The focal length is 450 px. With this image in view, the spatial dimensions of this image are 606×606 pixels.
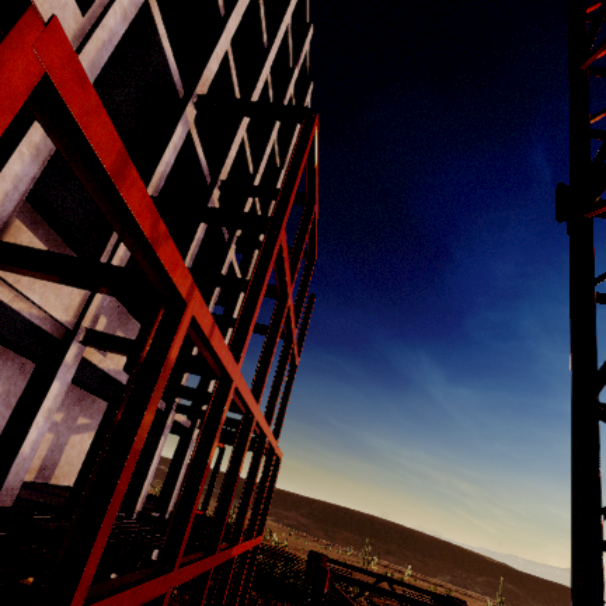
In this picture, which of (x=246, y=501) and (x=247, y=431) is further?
(x=246, y=501)

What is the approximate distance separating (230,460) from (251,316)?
4995 mm

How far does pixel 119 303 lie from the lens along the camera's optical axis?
1960 centimetres

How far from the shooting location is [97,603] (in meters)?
5.31

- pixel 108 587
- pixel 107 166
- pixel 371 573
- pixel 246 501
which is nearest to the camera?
pixel 107 166

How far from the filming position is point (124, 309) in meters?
20.1

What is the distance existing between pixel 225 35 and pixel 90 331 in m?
10.9

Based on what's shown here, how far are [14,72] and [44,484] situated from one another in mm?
17994

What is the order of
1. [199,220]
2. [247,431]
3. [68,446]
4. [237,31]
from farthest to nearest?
1. [237,31]
2. [68,446]
3. [247,431]
4. [199,220]

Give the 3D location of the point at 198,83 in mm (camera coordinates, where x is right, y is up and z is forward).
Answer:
(-3332, 6850, 13498)

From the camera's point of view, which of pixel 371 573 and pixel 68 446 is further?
pixel 68 446

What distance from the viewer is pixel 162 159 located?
40.2 feet

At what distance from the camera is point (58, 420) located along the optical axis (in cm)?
1690

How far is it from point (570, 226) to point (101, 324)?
17534 millimetres

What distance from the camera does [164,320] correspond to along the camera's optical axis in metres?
6.16

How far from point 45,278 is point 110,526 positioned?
3692 mm

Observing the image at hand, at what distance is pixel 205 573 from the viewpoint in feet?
38.9

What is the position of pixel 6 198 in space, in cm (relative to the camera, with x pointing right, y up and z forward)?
(-513, 180, 723)

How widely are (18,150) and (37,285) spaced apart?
270 centimetres

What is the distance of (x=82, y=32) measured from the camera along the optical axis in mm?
8329

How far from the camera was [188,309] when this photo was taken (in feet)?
20.3

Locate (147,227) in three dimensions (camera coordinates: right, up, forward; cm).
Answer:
(-165, 79, 454)

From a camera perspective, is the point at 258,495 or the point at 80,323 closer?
the point at 80,323
